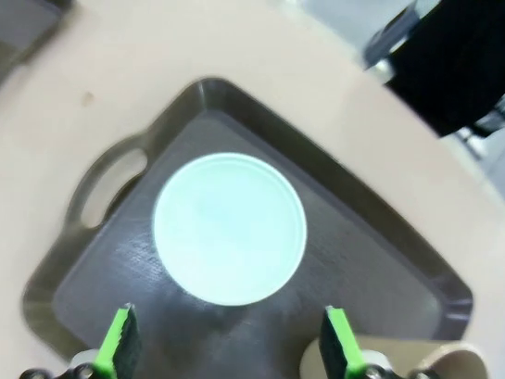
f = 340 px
**the mint bowl broader than 0.046 m
(yes/no)**
Yes.

